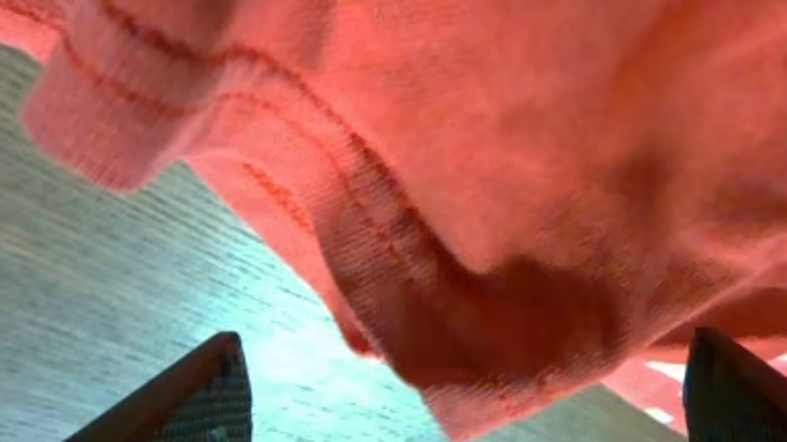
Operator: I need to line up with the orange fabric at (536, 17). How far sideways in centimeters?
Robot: 0.8 cm right
